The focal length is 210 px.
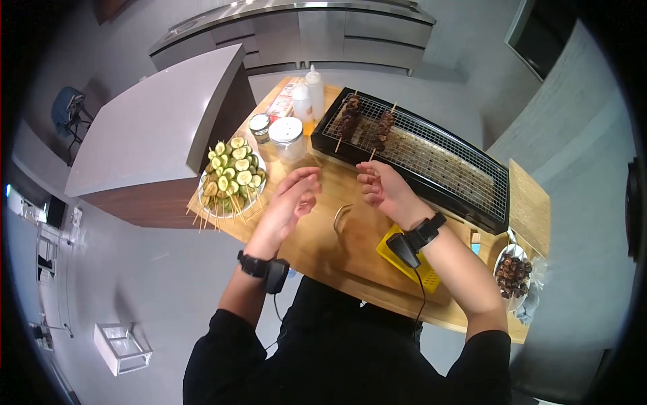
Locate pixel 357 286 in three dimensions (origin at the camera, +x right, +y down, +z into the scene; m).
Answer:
(0.071, 0.171, 0.440)

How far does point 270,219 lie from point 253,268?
9.7 cm

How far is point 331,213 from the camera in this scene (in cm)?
50.4

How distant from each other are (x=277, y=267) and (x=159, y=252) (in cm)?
122.6

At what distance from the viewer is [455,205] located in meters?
0.499

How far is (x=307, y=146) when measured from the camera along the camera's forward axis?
1.847 feet

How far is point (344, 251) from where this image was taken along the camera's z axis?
1.515 ft

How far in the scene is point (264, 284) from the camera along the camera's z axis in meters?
0.365

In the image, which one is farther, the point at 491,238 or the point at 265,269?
the point at 491,238

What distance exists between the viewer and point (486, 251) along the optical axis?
46.0 cm

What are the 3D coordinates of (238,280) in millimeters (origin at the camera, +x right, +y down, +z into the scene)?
(-162, 131, 349)

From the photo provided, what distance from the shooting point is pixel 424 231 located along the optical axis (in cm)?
31.6

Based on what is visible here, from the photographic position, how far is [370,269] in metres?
0.442

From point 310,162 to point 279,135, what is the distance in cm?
12.0

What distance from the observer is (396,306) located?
0.423 metres

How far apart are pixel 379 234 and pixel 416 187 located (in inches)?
6.28

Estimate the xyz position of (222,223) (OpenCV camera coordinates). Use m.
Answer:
(-0.251, 0.032, 0.459)

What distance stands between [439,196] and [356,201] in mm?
231

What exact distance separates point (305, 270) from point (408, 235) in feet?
0.796
